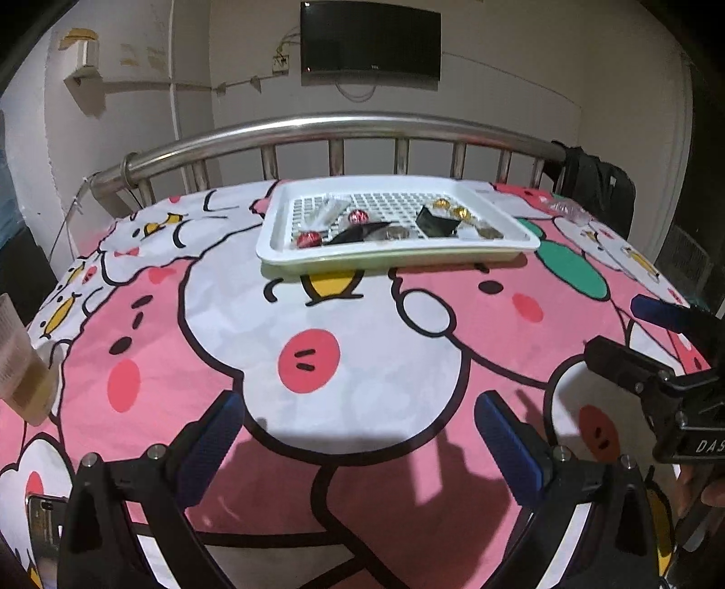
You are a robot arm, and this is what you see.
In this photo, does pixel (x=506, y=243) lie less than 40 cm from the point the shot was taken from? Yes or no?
Yes
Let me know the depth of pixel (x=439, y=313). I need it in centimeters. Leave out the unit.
23.4
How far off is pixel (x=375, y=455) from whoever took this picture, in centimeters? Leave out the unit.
14.4
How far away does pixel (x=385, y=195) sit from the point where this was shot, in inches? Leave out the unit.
16.7
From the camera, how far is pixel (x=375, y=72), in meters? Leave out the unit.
1.055
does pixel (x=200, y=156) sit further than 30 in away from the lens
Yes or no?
No
